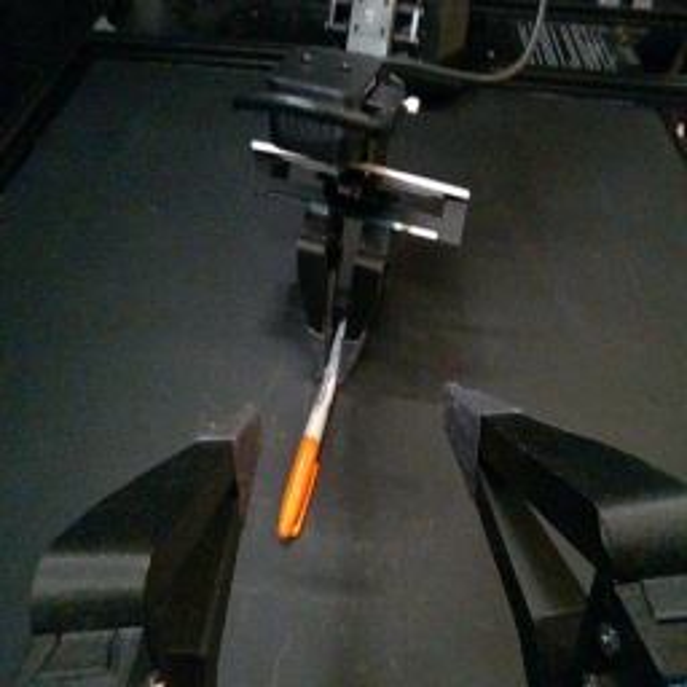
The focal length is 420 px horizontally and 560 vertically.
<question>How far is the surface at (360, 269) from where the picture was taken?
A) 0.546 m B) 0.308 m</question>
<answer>B</answer>
